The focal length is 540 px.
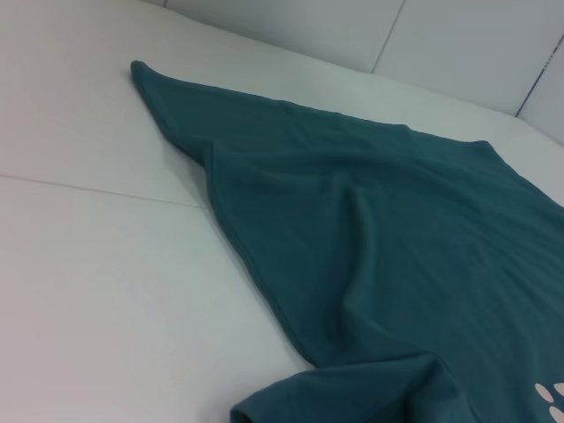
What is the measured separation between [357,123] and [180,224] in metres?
0.388

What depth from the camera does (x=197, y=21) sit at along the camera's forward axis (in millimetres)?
875

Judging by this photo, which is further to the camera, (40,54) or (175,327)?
(40,54)

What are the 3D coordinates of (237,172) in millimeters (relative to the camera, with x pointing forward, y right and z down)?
(434, -36, -31)

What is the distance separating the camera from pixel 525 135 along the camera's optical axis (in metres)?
1.023

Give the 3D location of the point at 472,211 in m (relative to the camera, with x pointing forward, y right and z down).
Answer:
(0.560, 0.194, 0.000)

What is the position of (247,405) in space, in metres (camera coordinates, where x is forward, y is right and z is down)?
(0.238, -0.015, 0.085)

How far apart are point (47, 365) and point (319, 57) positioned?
0.828 m

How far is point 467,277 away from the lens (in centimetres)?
42.4

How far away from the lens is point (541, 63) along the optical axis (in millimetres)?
1101

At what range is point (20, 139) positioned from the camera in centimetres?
36.6

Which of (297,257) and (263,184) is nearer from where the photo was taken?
(297,257)

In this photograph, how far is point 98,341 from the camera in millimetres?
242

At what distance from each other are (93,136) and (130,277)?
6.44 inches

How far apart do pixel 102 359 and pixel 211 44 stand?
0.621m

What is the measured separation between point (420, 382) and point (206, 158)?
0.229 m

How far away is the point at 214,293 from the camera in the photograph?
299 mm

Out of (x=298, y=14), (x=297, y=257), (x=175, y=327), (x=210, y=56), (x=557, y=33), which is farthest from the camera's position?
(x=557, y=33)

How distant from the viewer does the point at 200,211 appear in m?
0.370

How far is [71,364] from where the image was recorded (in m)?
0.226

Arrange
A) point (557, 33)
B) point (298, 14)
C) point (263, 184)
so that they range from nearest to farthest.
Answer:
1. point (263, 184)
2. point (298, 14)
3. point (557, 33)

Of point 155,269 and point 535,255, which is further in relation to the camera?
point 535,255

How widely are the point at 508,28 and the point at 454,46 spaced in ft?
0.362
